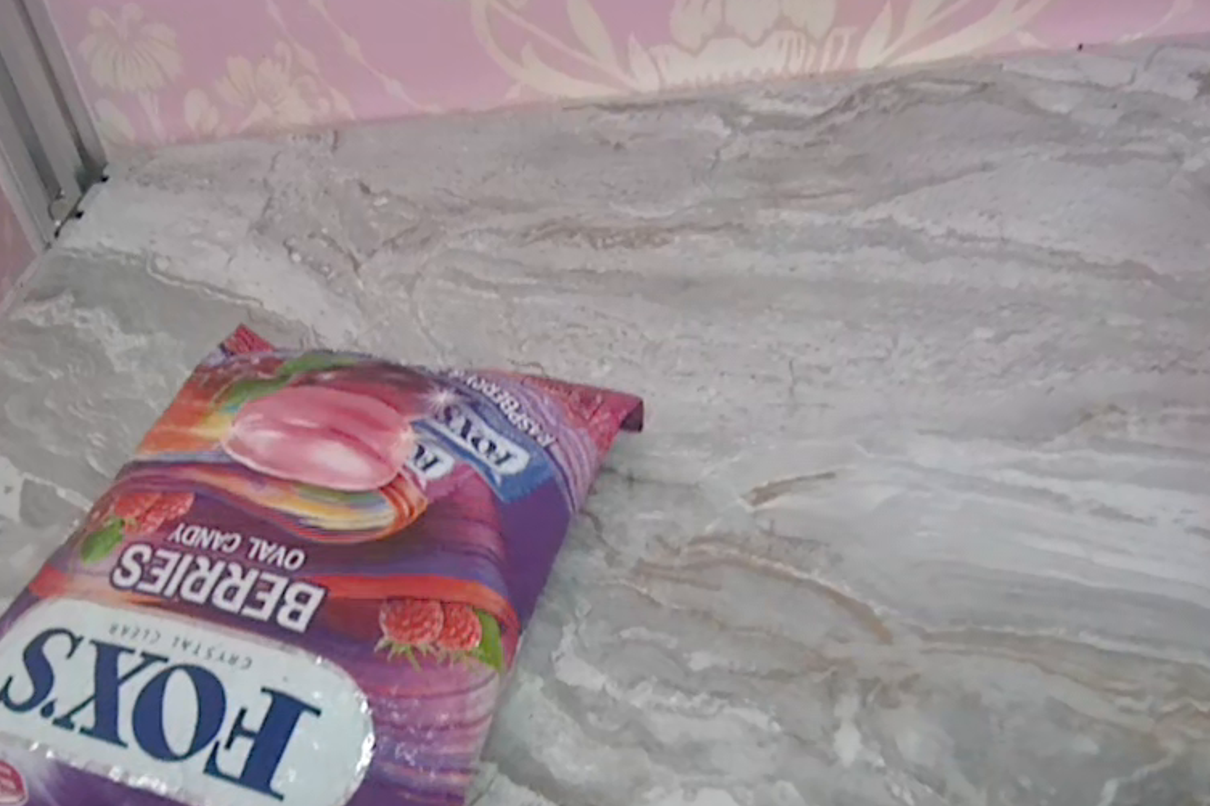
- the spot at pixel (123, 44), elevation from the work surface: 1.0 inches.
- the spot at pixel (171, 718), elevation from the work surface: 1.1 inches.
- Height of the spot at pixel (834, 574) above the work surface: 0.0 inches.
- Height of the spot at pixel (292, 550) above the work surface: 1.3 inches.
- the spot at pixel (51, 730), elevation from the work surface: 1.0 inches.
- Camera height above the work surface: 7.8 inches.
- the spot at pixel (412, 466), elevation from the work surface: 1.3 inches.
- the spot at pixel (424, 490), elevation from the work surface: 1.2 inches.
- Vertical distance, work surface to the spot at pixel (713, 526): 0.0 inches.
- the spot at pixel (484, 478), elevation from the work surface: 1.1 inches.
